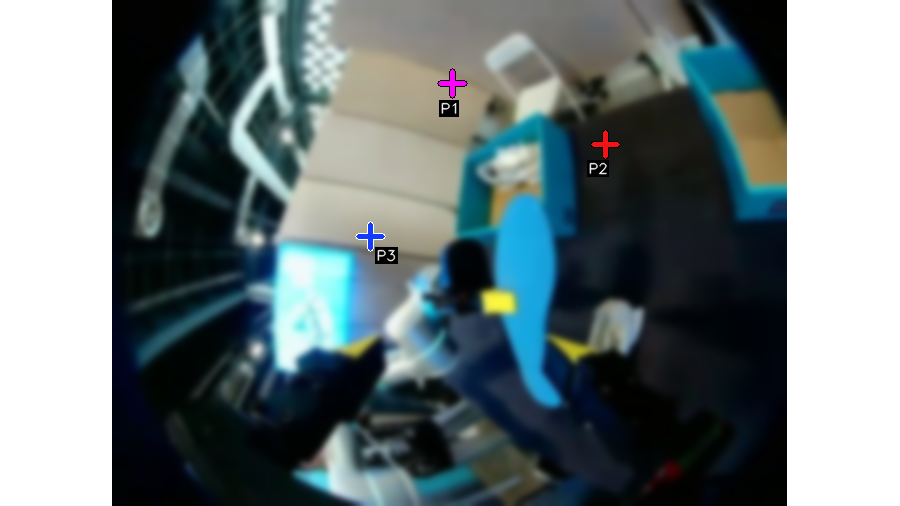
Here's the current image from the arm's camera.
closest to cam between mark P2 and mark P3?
mark P2

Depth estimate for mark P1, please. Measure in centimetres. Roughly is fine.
189

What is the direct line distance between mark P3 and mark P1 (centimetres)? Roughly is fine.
187

